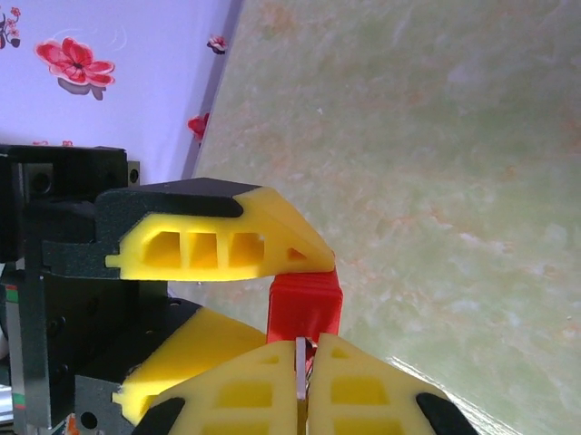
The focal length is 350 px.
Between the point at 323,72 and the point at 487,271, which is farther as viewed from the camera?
the point at 323,72

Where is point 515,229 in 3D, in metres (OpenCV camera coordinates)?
(0.167, 0.009, 0.263)

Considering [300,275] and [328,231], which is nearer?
[300,275]

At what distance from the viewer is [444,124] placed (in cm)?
32.0

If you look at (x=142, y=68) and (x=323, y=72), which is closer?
(x=323, y=72)

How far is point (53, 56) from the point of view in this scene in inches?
23.30

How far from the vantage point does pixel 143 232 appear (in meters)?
0.10

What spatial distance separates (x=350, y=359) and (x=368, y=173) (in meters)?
0.32

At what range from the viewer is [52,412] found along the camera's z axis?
106mm

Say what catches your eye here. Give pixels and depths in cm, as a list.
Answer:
- key (298, 368): 7.4 cm

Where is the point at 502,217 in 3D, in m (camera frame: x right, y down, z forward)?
(0.162, 0.000, 0.270)

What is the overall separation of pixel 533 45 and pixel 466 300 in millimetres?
208

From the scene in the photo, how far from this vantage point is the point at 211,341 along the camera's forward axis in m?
0.13

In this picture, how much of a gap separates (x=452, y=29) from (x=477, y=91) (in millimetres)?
75

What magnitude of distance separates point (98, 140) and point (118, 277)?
669 mm

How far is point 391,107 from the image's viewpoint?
0.37 m

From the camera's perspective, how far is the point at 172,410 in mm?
60

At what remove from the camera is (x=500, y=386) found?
252 millimetres
